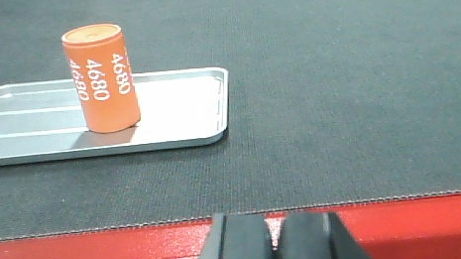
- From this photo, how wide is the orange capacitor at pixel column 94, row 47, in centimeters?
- Roughly 4.4 cm
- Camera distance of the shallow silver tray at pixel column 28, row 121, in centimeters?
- Roughly 44.2 cm
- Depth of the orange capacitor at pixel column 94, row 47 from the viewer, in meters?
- Roughly 0.383 m
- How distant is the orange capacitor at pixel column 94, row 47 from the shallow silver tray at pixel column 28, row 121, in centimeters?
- Roughly 11.5 cm
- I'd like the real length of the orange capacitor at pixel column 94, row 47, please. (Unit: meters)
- Roughly 0.089 m
